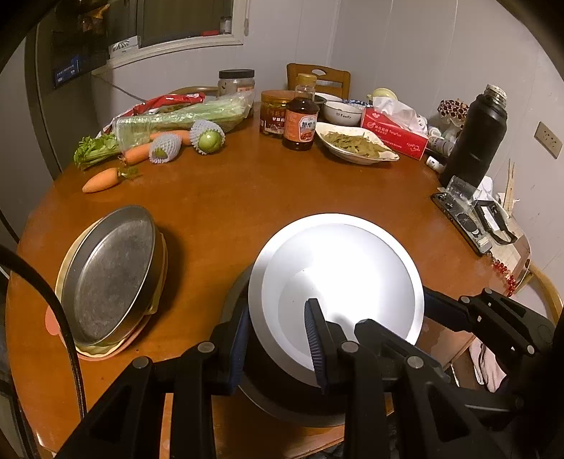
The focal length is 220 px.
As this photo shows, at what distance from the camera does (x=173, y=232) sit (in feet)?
0.794

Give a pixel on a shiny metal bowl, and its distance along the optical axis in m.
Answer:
(335,284), 0.160 m

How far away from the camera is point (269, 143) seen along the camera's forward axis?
1.402 ft

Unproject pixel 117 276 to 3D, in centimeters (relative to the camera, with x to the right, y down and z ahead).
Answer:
(-15.0, 3.9, 15.7)

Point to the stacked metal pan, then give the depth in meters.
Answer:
(109, 274), 0.160 meters

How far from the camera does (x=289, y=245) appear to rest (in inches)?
5.52

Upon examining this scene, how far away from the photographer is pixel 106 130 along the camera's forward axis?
14.25 inches

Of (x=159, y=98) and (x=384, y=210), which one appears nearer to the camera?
(x=384, y=210)

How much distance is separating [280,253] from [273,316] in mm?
39

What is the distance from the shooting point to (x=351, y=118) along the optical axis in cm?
50.6

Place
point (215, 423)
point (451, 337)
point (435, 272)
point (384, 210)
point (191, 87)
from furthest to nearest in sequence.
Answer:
point (191, 87), point (384, 210), point (435, 272), point (451, 337), point (215, 423)

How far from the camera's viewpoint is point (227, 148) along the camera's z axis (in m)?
0.399

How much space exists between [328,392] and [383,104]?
0.600 metres

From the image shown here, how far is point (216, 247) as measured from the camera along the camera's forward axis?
234 mm

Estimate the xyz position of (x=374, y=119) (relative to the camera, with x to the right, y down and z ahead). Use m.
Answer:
(0.227, -0.274, 0.463)

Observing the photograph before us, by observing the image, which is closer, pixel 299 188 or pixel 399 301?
pixel 399 301

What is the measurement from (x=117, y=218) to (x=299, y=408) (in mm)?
236

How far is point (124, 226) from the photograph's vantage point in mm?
188

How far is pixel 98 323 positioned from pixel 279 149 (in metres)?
0.395
